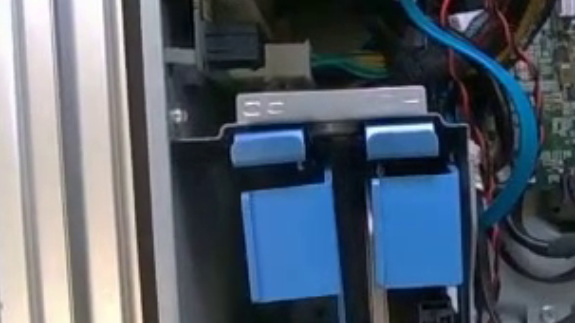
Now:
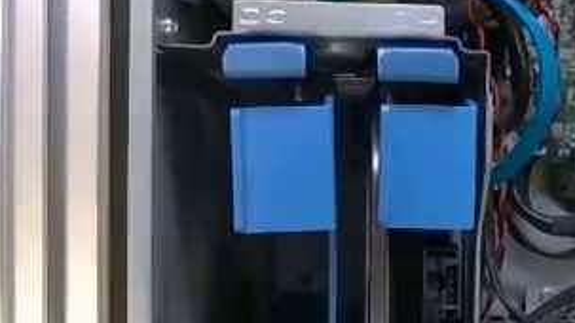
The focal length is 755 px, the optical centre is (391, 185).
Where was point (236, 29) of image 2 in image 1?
[240, 120]
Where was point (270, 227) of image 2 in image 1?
[282, 295]
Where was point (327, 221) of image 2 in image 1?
[333, 285]
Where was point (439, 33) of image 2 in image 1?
[421, 110]
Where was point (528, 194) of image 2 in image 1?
[522, 221]
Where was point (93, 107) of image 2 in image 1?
[107, 165]
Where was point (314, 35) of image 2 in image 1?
[310, 120]
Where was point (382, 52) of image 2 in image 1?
[370, 132]
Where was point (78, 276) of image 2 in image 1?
out of view
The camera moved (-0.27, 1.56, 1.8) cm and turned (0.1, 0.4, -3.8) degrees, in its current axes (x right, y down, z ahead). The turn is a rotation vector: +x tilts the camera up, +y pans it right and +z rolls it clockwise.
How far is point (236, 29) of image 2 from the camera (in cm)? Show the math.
Same point in image 1: (240, 120)
Lens distortion: small
With the camera's turn undone = (240, 120) rotated by (-0.1, -0.4, 3.8) degrees = (239, 111)
Shift in y = 111 - 29 = 82 px
Pixels from centre = 111 - 185 = -74 px
Depth = (focal length × move down - pixels from centre × move ahead) / shift = (755 × 1.56 - (-74) × 1.8) / 82 = (1177.8 - (-133.2)) / 82 = 1311 / 82 = 16.0 cm
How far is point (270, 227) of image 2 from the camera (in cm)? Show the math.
Same point in image 1: (282, 295)
Lens distortion: small
With the camera's turn undone = (282, 295) rotated by (-0.1, -0.4, 3.8) degrees = (269, 289)
Shift in y = 289 - 227 = 62 px
Pixels from centre = 289 - 185 = 104 px
Depth = (focal length × move down - pixels from centre × move ahead) / shift = (755 × 1.56 - 104 × 1.8) / 62 = (1177.8 - 187.2) / 62 = 990.6 / 62 = 16.0 cm
